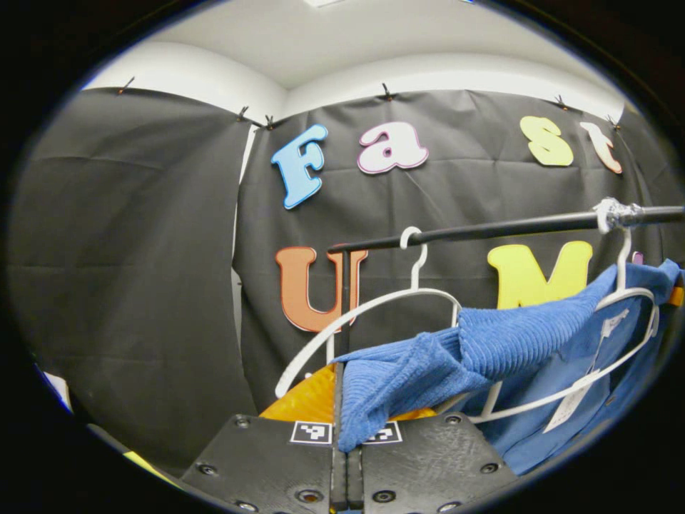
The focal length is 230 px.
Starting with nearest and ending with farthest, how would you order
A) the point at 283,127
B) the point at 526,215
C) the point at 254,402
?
the point at 526,215
the point at 254,402
the point at 283,127

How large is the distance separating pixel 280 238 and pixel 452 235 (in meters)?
0.59

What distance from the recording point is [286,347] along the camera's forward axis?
665 mm

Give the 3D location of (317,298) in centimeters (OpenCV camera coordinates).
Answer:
(-7.3, 13.6, 64.2)

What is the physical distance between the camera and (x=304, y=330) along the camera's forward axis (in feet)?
2.12

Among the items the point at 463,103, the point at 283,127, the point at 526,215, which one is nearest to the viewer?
the point at 526,215

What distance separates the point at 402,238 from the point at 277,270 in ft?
1.72

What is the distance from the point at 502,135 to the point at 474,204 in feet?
1.04

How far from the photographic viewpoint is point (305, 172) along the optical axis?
2.333 ft

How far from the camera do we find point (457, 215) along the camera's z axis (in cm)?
53.4

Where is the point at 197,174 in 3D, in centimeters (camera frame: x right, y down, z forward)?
(-50.6, -32.8, 62.8)

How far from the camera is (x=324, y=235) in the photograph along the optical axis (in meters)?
0.67

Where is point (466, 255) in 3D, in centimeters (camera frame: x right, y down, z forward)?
(31.1, -0.5, 51.5)

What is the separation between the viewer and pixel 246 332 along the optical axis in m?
0.73

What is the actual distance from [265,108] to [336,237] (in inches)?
60.41

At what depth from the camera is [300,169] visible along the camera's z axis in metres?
0.72

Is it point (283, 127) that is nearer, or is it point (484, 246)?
point (484, 246)

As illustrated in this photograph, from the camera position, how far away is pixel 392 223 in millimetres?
600

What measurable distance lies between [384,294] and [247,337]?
20.42 inches

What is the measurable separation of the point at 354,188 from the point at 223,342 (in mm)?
693

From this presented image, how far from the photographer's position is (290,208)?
2.366ft

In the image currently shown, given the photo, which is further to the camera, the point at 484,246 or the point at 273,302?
the point at 273,302

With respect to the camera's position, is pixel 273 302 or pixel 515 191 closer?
pixel 515 191
